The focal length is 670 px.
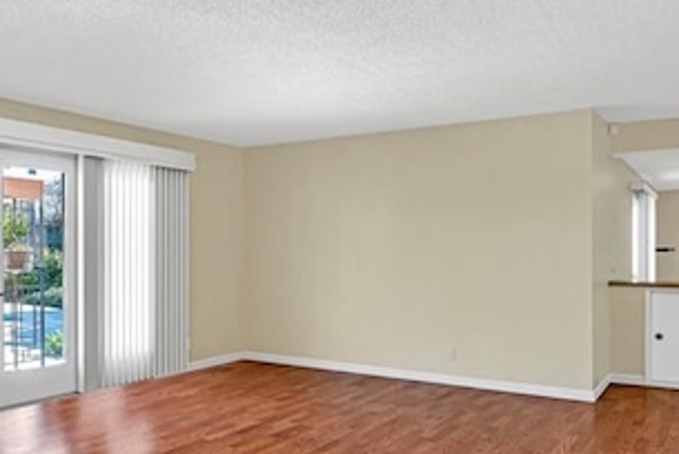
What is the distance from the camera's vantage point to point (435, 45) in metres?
4.12

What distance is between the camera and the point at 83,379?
5.66m

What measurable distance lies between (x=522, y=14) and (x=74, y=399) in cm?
429

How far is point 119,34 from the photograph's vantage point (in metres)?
3.60

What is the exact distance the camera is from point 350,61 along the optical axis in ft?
14.3

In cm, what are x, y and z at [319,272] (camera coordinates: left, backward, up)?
(25, -729, -50)

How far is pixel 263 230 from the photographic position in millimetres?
7666

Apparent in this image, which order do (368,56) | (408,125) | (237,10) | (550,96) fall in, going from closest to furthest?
(237,10) → (368,56) → (550,96) → (408,125)

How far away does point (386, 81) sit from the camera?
4906mm

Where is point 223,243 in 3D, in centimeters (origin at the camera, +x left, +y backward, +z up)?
(133, -751, -19)

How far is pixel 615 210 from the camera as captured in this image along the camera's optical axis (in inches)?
280

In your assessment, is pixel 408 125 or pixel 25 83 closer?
pixel 25 83

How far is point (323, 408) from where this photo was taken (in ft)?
17.7

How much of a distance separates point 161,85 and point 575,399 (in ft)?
13.8

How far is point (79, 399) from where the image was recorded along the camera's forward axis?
528 cm

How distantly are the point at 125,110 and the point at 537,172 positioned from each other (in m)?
3.57

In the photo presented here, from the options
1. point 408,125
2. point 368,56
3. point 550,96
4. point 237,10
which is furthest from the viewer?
point 408,125

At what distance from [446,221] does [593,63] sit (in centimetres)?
226

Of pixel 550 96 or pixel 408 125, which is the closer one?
pixel 550 96

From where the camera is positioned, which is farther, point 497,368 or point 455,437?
point 497,368

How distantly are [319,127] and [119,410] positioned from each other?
326 cm

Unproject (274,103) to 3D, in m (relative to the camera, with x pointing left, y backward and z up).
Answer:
(0.55, -5.45, 0.98)

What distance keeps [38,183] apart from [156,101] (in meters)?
1.26
